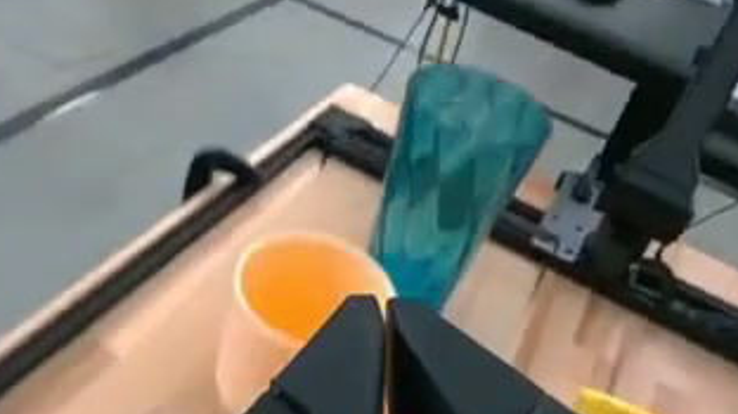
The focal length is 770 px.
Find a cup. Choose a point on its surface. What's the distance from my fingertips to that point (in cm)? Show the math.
Where the fingertips would meet: at (385, 329), depth: about 11.0 cm
Cup: at (474, 128), depth: about 54.8 cm
Ahead = object depth - fingertip depth = 54.8 - 11.0 = 43.8 cm
Right of the fingertips: about 10.4 cm
Down from the fingertips: about -6.7 cm
Distance = sqrt(ahead^2 + right^2 + down^2) = sqrt(43.8^2 + 10.4^2 + (-6.7)^2) = 45.5 cm
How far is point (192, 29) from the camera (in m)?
2.85
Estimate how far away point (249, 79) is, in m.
2.67
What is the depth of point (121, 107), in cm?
237.9
